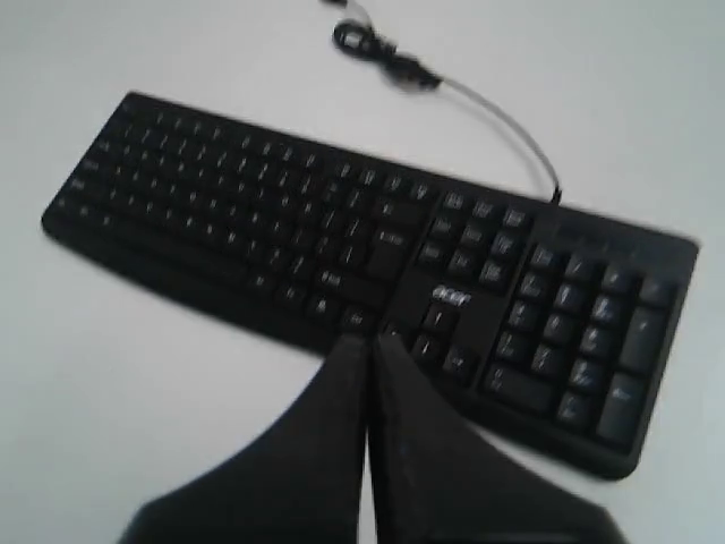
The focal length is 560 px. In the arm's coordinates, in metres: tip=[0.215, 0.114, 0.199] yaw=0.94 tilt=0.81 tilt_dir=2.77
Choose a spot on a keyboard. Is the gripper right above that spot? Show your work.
Keyboard: at (535, 308)
Where the gripper would land: (456, 465)
Gap right in the picture ≈ 0.050 m
Gap up in the picture ≈ 0.079 m
Picture right, in the arm's axes = (cos(yaw), sin(yaw)) = (cos(0.94), sin(0.94)) = (0.590, 0.808)
Picture up, in the arm's axes = (-sin(yaw), cos(yaw)) = (-0.808, 0.590)
Move = gap right × picture right + gap up × picture up = 0.050 × (0.590, 0.808) + 0.079 × (-0.808, 0.590) = (-0.034, 0.087) m
Goal = tip + move = (0.215, 0.114) + (-0.034, 0.087) = (0.181, 0.201) m
Length of the move = √((-0.034)² + 0.087²) = 0.093 m
Lined up (within 0.02 m)? 0.093 ≥ 0.02, so no
